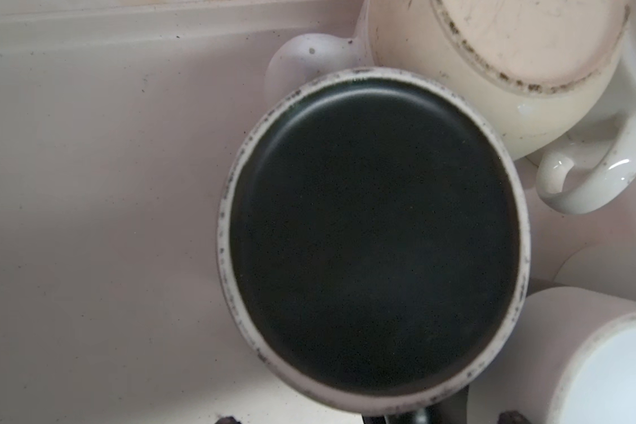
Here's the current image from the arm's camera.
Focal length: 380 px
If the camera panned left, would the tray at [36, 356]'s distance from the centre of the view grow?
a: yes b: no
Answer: b
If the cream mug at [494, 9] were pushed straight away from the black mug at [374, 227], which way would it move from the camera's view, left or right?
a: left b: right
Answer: b
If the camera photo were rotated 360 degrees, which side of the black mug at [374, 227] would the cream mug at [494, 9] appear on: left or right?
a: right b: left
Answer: a
